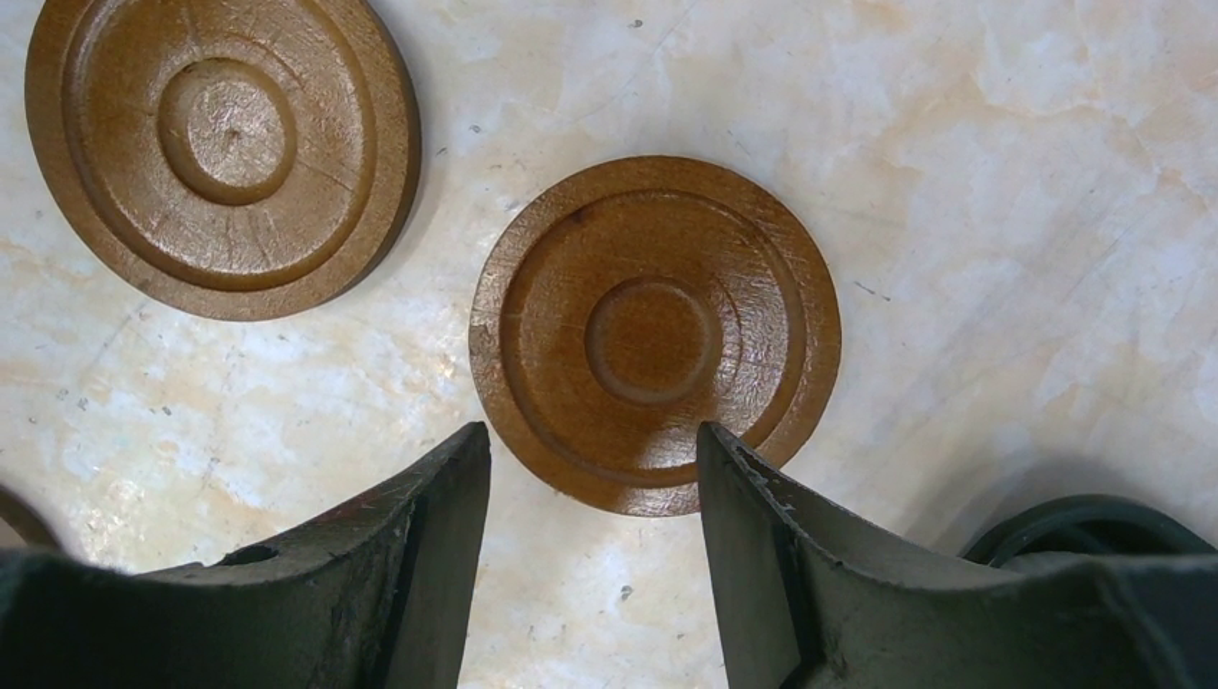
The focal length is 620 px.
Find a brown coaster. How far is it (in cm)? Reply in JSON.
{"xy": [221, 114], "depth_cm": 17.8}
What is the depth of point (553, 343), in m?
0.19
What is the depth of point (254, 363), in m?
0.20
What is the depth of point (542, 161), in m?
0.18
